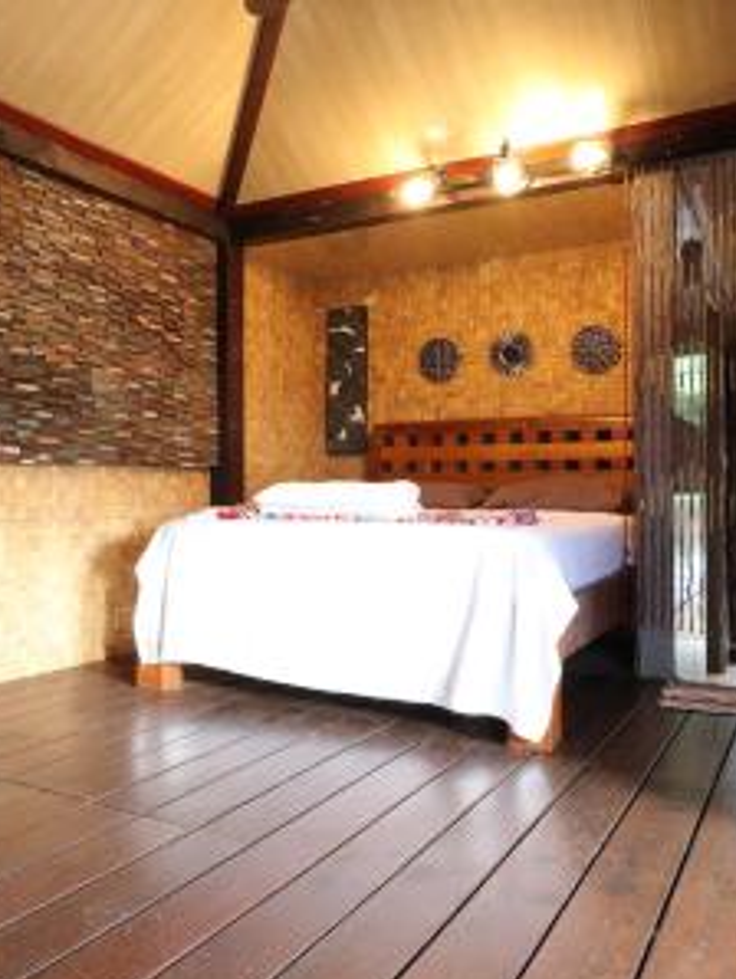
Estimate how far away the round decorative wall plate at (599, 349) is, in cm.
532.8
